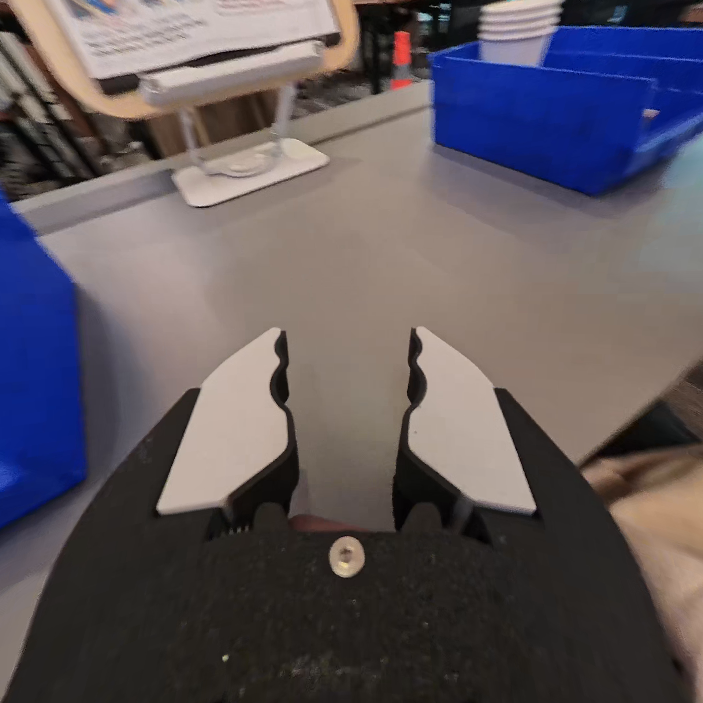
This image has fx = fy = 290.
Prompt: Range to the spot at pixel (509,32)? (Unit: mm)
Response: 372 mm

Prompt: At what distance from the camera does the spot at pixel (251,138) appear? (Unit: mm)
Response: 586 mm

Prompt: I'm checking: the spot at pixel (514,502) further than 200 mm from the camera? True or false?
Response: false

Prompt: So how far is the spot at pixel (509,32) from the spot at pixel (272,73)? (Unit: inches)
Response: 11.9 in

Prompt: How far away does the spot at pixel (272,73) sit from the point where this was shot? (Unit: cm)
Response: 34.2 cm

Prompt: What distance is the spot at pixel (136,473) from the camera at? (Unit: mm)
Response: 66 mm

